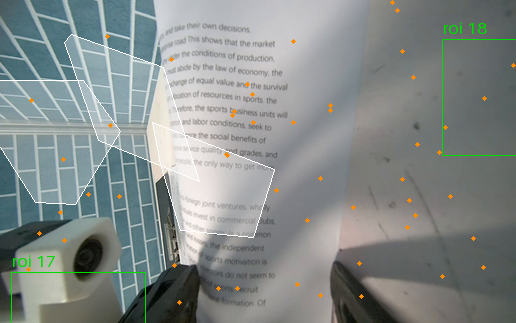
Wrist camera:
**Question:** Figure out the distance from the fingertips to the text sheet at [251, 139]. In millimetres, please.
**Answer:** 64 mm.

